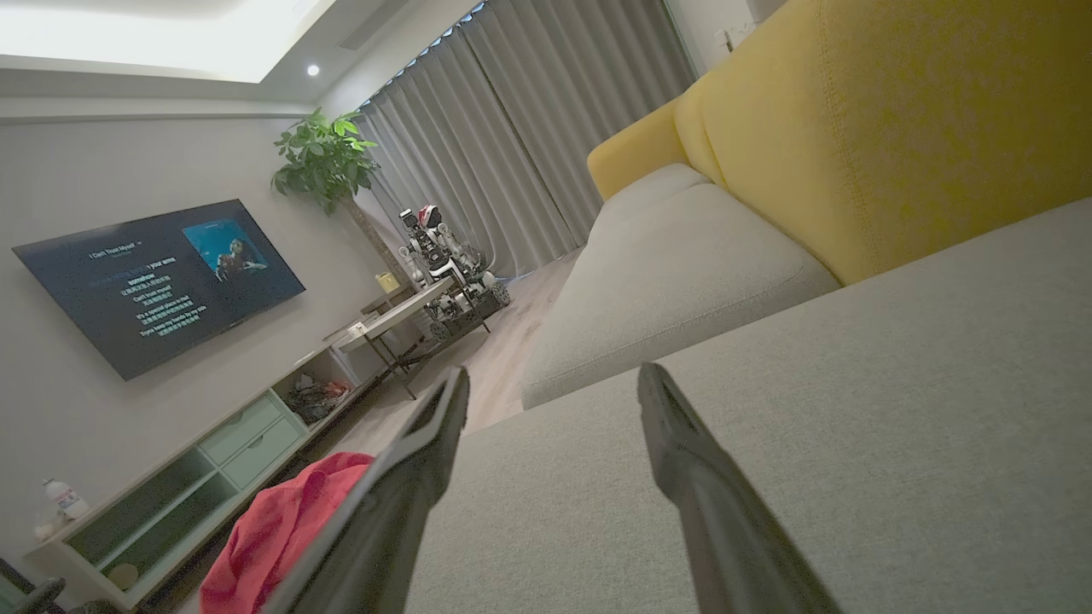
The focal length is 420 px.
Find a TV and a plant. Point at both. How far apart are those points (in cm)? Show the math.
TV: pixel (154, 281), depth ~ 215.0 cm
Plant: pixel (328, 158), depth ~ 323.4 cm
Difference across the image ~ 116.9 cm
Depth difference = 323.4 - 215.0 = 108.4 cm
Straight-line distance = sqrt(difference across the image**2 + depth difference**2) = sqrt(116.9**2 + 108.4**2) = 159.4 cm
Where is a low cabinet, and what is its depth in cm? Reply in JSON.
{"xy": [223, 461], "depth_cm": 191.6}
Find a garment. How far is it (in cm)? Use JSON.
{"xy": [281, 530], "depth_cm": 43.1}
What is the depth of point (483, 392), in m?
1.904
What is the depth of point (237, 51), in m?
2.695
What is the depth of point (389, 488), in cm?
7.4
